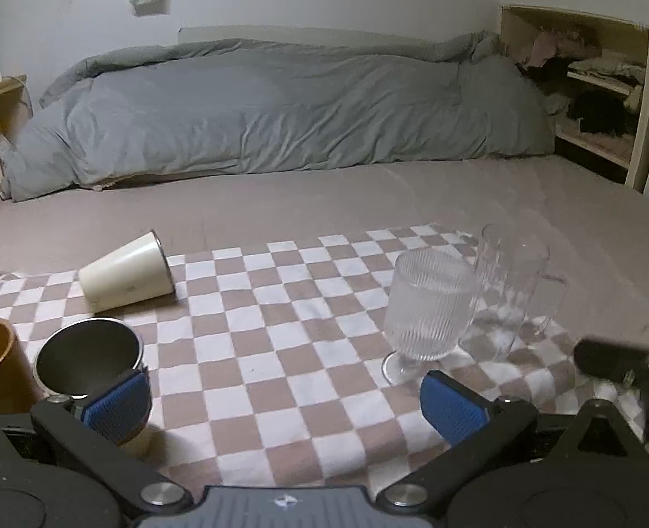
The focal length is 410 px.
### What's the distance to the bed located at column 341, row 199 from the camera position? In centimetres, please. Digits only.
98.1

